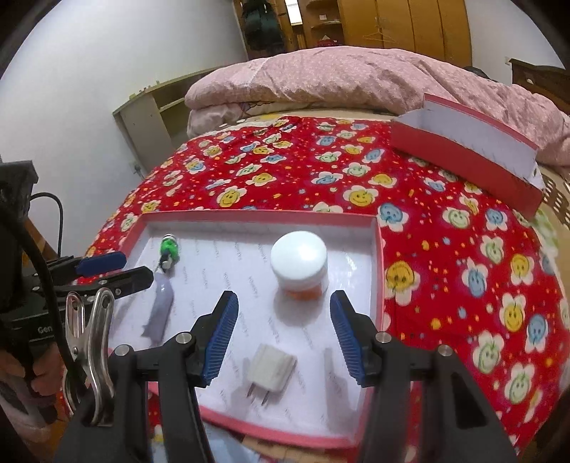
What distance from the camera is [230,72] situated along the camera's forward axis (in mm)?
626

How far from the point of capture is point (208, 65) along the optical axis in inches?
66.84

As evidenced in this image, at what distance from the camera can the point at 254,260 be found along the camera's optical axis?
0.208 meters

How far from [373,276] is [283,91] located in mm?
620

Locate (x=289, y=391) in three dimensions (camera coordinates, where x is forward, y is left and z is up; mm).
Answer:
(134, -3, -113)

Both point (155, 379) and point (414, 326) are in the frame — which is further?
point (414, 326)

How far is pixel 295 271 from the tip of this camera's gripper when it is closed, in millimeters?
22

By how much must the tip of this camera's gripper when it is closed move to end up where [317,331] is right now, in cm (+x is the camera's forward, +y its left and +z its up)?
(2.9, -2.4, -3.4)

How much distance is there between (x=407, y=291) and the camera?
0.158 meters

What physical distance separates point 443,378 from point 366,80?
66.9cm

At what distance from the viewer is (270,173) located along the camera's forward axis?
0.301 meters

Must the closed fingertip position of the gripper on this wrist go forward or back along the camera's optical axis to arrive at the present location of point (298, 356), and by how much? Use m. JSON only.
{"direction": "forward", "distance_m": 0.020}

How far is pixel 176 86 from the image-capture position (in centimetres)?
112.7

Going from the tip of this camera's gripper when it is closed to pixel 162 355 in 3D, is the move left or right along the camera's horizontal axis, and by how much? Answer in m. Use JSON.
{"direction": "left", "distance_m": 0.046}

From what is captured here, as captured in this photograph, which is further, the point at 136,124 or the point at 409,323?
the point at 136,124

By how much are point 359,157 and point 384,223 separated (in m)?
0.164

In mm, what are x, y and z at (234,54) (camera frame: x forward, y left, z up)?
(2063, 662, 2422)

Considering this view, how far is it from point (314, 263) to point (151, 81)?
1.920 meters

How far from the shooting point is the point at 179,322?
183mm

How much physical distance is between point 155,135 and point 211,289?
1382 mm

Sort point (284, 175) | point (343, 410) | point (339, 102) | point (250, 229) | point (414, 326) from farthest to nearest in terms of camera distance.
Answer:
point (339, 102) → point (284, 175) → point (250, 229) → point (414, 326) → point (343, 410)

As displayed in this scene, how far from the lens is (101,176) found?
0.999 metres

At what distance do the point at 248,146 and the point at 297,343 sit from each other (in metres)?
0.369

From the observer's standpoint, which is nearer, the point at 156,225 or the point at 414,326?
the point at 414,326

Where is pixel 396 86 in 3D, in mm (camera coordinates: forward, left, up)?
(451, -316, 433)

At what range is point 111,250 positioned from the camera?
27.0cm

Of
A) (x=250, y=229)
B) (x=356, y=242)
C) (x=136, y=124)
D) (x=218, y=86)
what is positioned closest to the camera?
(x=356, y=242)
